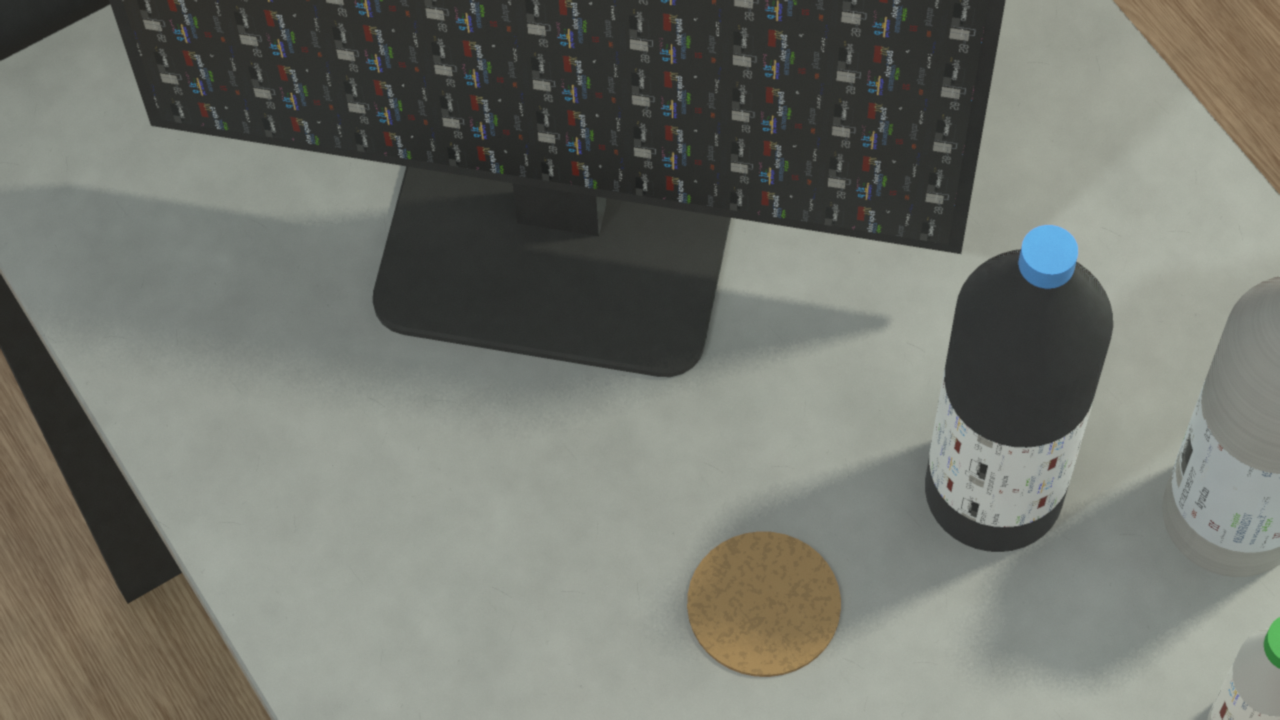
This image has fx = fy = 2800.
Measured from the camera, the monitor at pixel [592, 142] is 1.7 metres away.
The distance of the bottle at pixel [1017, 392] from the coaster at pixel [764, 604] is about 0.3 metres.
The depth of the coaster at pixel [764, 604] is 1.7 metres.
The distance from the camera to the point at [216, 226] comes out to 1.9 metres.
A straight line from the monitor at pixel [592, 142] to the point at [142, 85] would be 0.3 metres long.
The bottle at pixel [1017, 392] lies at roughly 1.5 metres from the camera.
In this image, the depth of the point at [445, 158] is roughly 1.8 metres.
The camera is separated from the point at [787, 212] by 1.7 metres.
